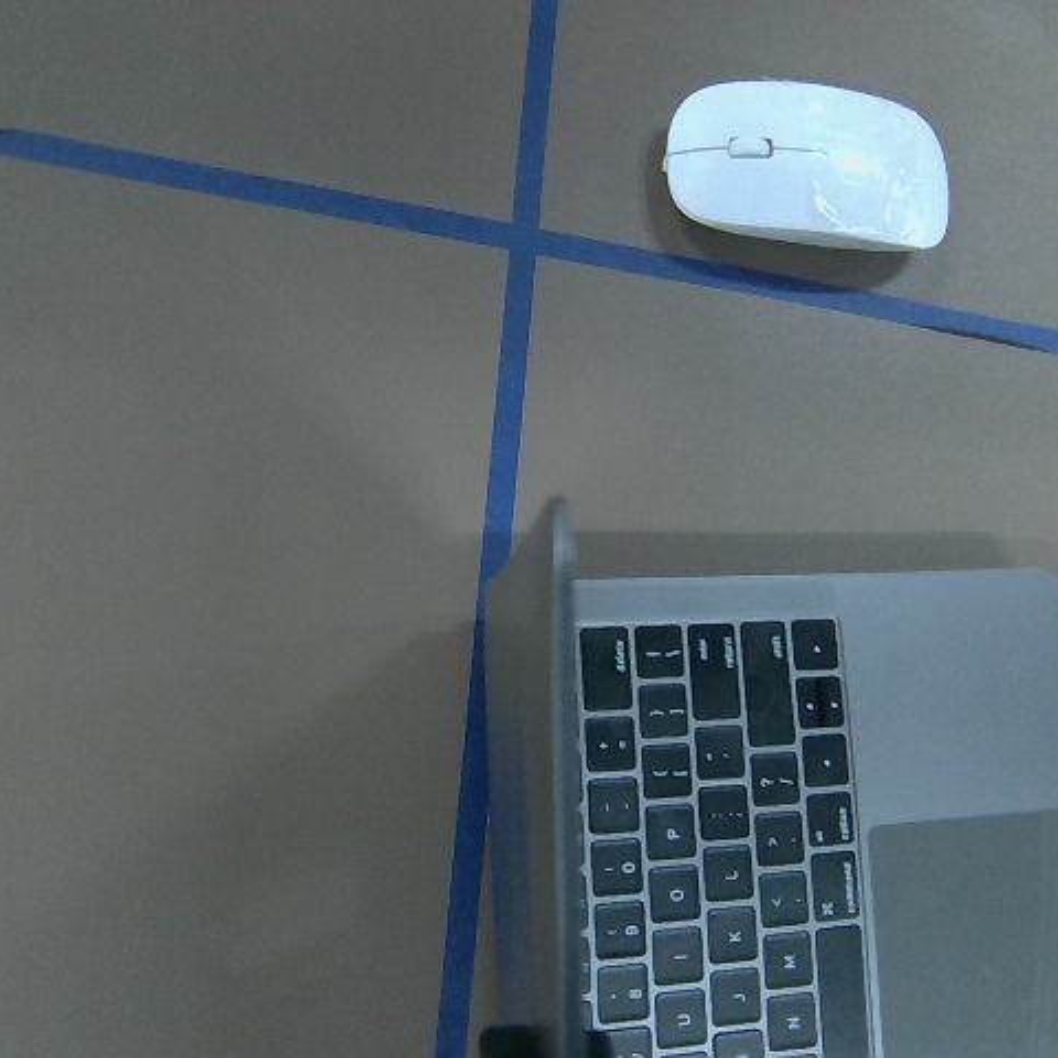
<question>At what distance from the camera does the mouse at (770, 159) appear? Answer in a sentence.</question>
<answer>Looking through the camera, the mouse at (770, 159) is about 366 mm away.</answer>
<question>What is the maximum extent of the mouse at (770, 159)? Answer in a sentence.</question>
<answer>Taking its longest dimension, the mouse at (770, 159) measures about 107 mm.</answer>
